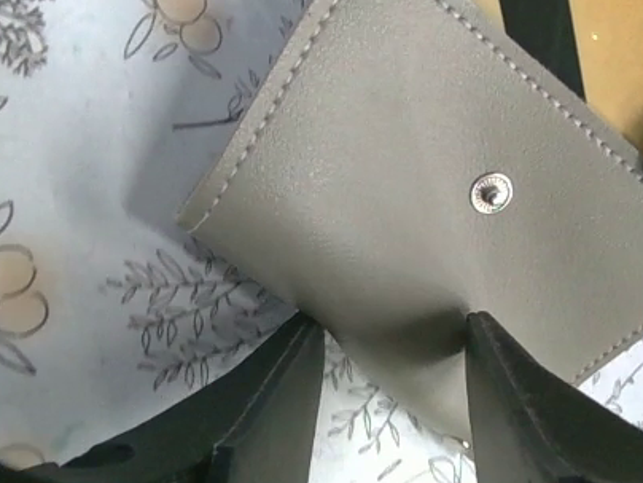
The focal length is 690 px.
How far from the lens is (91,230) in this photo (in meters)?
0.133

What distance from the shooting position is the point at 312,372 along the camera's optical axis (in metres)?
0.131

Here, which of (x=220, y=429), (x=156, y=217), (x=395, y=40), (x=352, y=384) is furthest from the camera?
(x=352, y=384)

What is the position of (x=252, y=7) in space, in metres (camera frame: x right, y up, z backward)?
(-0.014, 0.049, -0.147)

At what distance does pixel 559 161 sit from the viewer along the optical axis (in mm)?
128

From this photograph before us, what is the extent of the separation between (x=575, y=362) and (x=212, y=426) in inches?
3.55

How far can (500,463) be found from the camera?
96mm

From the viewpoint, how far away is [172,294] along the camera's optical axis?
141 millimetres

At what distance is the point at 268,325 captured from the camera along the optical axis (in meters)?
0.152

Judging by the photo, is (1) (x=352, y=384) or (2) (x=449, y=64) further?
(1) (x=352, y=384)

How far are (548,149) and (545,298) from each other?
32mm

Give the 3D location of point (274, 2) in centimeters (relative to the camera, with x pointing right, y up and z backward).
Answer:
(-1.0, 5.2, -15.0)

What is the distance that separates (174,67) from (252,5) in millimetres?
22

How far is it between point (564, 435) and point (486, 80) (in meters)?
0.068

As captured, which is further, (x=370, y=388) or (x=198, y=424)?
(x=370, y=388)

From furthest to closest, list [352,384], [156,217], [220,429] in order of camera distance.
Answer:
[352,384] > [156,217] > [220,429]

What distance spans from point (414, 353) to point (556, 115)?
0.057 m

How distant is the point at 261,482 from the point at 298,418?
0.095ft

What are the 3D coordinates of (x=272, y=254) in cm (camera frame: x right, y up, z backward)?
(-0.9, -0.2, -13.0)

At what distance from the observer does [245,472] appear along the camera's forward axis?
77 millimetres

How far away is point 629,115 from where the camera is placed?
0.127 metres

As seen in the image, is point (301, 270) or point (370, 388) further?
point (370, 388)

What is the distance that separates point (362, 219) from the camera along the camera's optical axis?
12.8 centimetres
